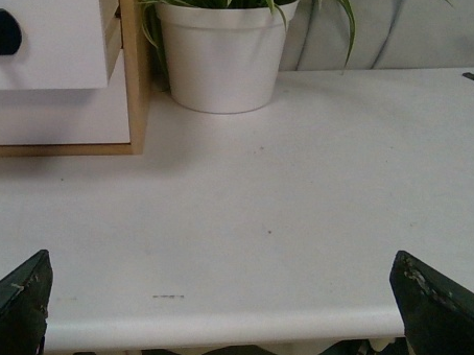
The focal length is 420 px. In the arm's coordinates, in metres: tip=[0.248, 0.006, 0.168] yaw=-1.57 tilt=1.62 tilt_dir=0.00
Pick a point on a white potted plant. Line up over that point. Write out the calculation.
White potted plant: pixel (226, 52)
Spot straight below the gripper: below the image
Error right in the image ≈ 0.046 m
Error up in the image ≈ 0.411 m
Image right, in the arm's axes = (cos(yaw), sin(yaw)) = (cos(-1.57), sin(-1.57)) = (0.001, -1.000)
Image up, in the arm's axes = (-sin(yaw), cos(yaw)) = (1.000, 0.001)
Move = error right × image right + error up × image up = 0.046 × (0.001, -1.000) + 0.411 × (1.000, 0.001) = (0.411, -0.046) m
New position = tip + move = (0.248, 0.006) + (0.411, -0.046) = (0.659, -0.040) m
Distance to move = √(0.411² + (-0.046)²) = 0.414 m
Lined up to begin with (within 0.02 m)? 0.414 ≥ 0.02, so no
